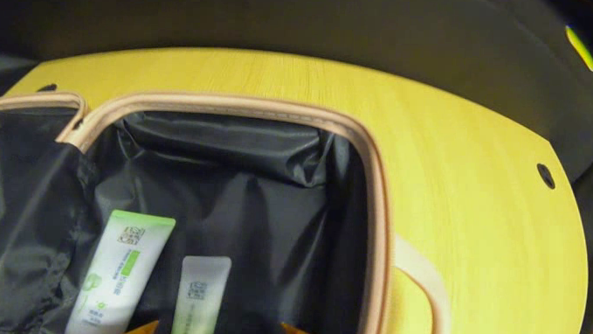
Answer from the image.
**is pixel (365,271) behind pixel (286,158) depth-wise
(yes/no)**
No

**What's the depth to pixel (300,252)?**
19.5cm

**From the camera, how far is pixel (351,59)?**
39.3cm

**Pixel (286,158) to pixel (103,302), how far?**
17.9cm

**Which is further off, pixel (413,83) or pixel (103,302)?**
Pixel (413,83)

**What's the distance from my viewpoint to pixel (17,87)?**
30.0cm

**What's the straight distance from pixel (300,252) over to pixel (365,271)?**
6.2cm

